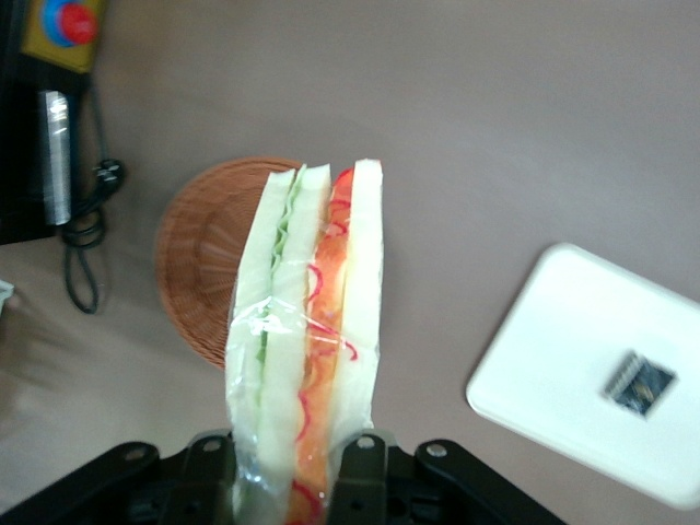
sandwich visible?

yes

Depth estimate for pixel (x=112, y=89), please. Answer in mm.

565mm

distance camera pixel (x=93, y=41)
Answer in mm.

527mm

